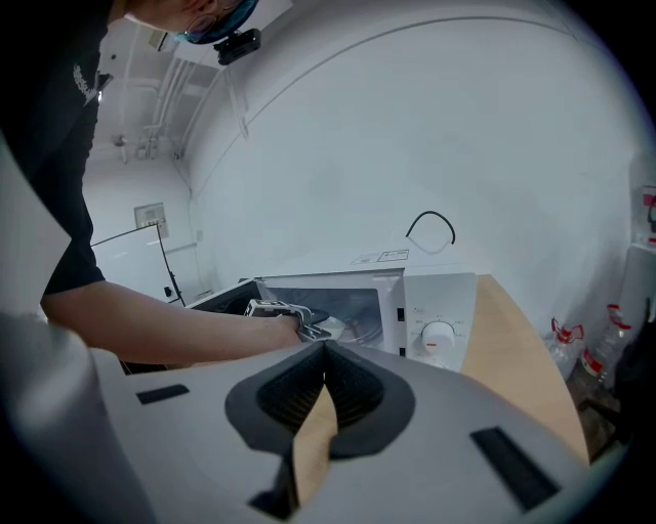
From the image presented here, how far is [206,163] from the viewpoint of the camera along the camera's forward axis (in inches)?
53.76

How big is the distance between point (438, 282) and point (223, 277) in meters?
2.246

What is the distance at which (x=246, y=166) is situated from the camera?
1.021 meters

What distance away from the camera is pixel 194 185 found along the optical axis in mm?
1692

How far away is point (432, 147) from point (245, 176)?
4.082 ft

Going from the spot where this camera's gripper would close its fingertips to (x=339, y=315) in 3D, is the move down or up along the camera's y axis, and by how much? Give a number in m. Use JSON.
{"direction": "down", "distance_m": 0.118}

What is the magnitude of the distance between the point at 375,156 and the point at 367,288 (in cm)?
65.6

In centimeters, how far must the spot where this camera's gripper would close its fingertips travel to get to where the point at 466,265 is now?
16.8

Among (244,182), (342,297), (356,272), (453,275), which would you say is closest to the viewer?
(453,275)

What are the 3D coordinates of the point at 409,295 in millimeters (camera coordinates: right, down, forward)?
(90, 37, 158)

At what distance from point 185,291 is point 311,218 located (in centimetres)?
215.7

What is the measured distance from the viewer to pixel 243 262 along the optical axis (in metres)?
1.410

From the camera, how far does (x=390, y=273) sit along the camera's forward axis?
19.4 centimetres

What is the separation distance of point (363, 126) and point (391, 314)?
2.619 ft

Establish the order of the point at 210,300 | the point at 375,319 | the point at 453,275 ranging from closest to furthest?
the point at 453,275
the point at 210,300
the point at 375,319

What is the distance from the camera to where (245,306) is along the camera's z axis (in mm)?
328

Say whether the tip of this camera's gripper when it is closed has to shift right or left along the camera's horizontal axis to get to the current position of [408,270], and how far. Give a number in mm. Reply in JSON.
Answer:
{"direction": "right", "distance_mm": 100}

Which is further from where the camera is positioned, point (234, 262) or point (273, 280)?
point (234, 262)

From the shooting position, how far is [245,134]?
94.0cm

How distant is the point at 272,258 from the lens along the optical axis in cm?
115.4

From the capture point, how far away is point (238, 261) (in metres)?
1.456

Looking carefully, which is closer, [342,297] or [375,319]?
[375,319]

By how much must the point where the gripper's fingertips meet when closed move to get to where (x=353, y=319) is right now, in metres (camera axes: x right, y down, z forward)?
(0.081, 0.117, 0.329)

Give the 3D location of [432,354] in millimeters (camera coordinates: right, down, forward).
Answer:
(125, 111, 149)

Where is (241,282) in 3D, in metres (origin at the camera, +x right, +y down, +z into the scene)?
(-0.205, 0.050, 0.338)

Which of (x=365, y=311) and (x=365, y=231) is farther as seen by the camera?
(x=365, y=231)

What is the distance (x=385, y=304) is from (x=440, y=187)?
598 millimetres
